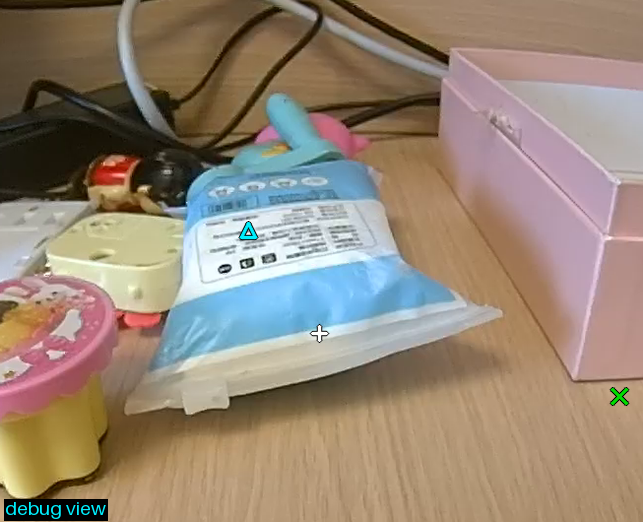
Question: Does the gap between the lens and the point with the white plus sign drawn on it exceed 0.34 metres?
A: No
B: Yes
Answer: A

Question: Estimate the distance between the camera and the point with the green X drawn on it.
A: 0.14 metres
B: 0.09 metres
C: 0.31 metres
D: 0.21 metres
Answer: D

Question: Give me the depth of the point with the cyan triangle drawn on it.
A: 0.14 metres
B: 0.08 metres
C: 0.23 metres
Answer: C

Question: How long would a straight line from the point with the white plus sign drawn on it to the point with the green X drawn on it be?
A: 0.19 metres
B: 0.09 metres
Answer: B

